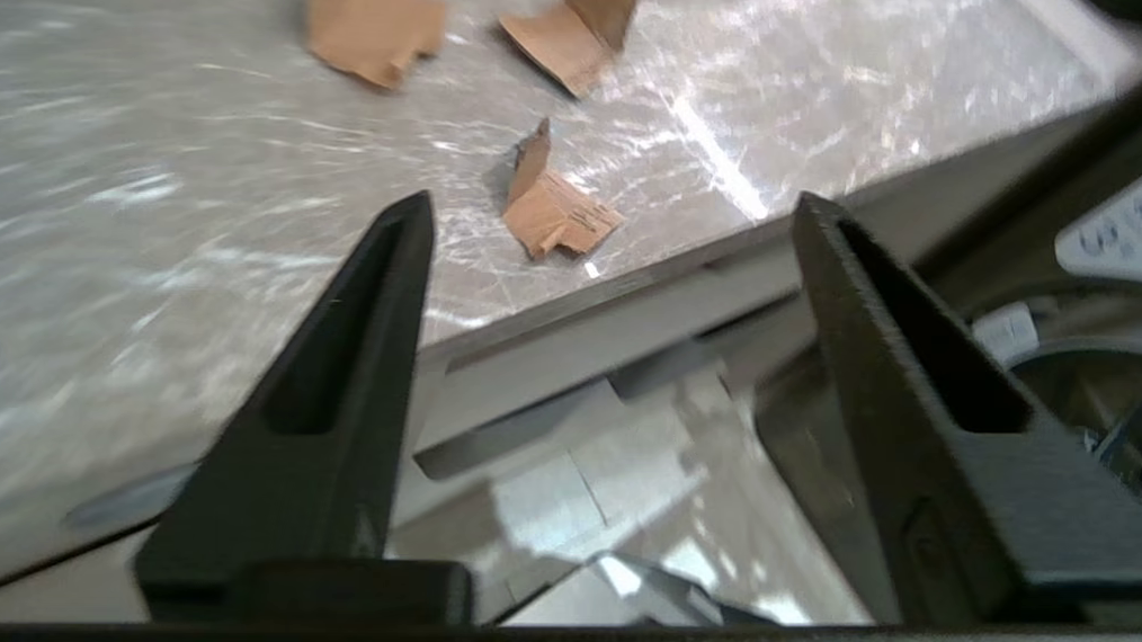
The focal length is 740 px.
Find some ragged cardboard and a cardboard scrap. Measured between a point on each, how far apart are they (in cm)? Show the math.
Ragged cardboard: pixel (555, 217), depth ~ 46.8 cm
Cardboard scrap: pixel (375, 26), depth ~ 51.8 cm
Gap in the image plane ~ 18.6 cm
Depth gap = 51.8 - 46.8 = 5.0 cm
Straight-line distance = sqrt(gap in the image plane**2 + depth gap**2) = sqrt(18.6**2 + 5.0**2) = 19.3 cm
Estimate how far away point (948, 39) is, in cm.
72.0
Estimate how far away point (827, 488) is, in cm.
128.4
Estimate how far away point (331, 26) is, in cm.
50.7
